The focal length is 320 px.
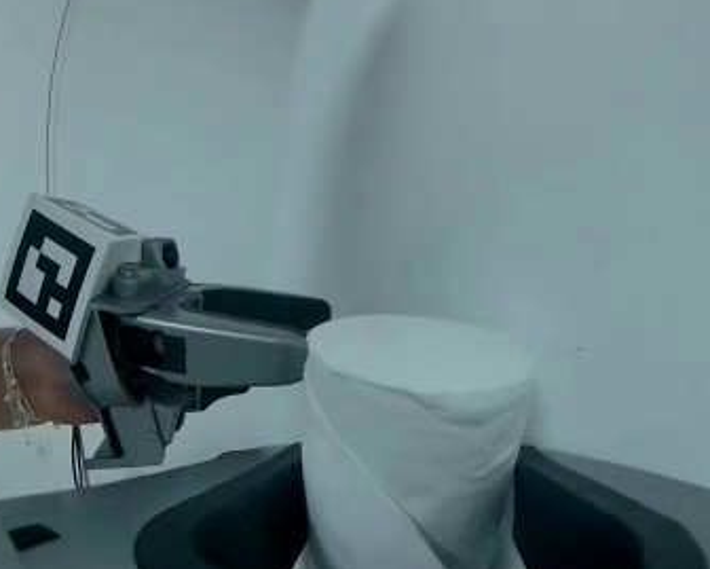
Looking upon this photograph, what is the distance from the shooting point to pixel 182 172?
94.9 cm

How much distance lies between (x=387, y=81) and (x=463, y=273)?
176mm

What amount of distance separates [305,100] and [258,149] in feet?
1.607

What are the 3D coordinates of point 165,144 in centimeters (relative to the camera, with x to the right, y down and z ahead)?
(-60.8, -43.6, 92.2)

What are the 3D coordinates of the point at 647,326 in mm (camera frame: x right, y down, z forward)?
(72, 10, 59)

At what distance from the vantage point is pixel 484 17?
11.8 cm

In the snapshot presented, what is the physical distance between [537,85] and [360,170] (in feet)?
0.597

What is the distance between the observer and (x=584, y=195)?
0.255 feet

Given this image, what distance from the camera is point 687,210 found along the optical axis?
50 millimetres

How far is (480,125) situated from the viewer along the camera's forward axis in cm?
12.3

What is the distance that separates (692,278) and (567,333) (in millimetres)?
40

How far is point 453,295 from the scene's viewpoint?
0.138 metres

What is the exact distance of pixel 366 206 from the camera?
0.243 metres

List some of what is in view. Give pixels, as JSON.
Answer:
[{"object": "toilet paper roll", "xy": [413, 470]}]

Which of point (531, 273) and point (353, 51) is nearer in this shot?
point (531, 273)

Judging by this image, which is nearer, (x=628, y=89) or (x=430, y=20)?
(x=628, y=89)

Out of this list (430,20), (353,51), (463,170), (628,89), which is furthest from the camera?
(353,51)

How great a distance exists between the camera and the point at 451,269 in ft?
0.461
